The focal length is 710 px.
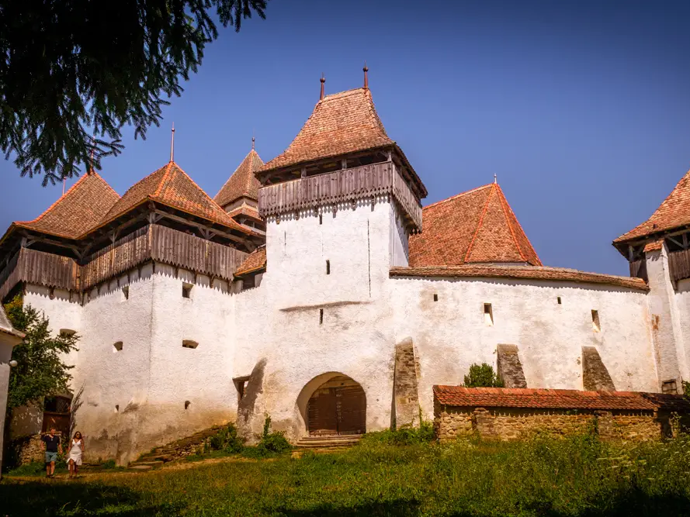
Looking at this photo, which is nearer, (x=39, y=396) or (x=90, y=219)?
(x=39, y=396)

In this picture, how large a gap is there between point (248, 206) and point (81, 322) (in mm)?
11128

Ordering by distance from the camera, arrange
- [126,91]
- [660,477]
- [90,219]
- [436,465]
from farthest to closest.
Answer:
1. [90,219]
2. [436,465]
3. [660,477]
4. [126,91]

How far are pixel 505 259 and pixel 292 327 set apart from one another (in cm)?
785

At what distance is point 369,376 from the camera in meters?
20.7

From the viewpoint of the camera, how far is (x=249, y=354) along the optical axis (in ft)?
76.9

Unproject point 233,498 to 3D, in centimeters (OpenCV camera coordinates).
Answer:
(-168, 361, 1065)

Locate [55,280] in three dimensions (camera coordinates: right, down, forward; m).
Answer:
(-10.13, 0.79, 24.91)

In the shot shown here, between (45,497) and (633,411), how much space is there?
37.8ft

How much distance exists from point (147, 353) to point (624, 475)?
51.9 ft

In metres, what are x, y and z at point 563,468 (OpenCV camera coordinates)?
(3.37, 3.23, 10.77)

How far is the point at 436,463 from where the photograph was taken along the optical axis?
12277 mm

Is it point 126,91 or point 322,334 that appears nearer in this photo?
point 126,91

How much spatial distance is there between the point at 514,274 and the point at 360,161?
6303 millimetres

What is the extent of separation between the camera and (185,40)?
7152 millimetres

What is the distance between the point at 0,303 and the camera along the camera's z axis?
686 inches

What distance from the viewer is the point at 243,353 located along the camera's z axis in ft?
77.7

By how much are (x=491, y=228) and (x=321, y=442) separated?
10.6 metres

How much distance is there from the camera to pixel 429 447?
1454 cm

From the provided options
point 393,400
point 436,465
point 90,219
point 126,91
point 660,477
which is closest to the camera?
point 126,91

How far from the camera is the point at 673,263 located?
73.3ft

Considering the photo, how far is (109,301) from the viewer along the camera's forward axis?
24.4 meters

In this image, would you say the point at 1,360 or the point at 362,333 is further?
the point at 362,333
